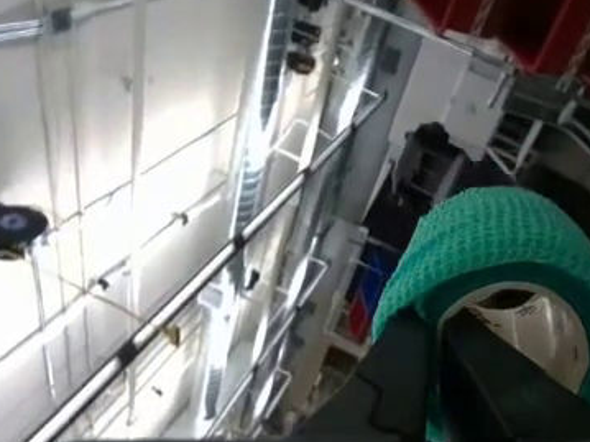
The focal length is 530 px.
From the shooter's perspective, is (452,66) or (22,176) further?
(452,66)

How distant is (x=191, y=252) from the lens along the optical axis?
4.907 m

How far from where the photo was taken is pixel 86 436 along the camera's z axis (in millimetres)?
4212

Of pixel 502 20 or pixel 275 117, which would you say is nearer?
pixel 502 20

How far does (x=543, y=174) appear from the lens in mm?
338

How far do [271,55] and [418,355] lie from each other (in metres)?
4.675

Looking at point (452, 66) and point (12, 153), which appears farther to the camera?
point (452, 66)

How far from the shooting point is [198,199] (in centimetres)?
477.2

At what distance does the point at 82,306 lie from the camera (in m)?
3.936

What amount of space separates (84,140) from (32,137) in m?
0.365

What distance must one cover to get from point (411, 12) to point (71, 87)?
2014 mm

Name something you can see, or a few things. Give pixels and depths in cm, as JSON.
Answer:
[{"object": "white core", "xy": [536, 327], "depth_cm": 10.2}]

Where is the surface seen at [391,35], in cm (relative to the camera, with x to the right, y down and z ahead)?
(97.2, -184.6, 525.0)

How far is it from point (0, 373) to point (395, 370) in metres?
3.904

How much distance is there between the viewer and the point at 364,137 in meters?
5.623

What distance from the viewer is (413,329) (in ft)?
0.291

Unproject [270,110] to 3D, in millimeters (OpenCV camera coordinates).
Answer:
(-196, -974, 4857)

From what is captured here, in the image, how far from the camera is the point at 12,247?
277.8 centimetres
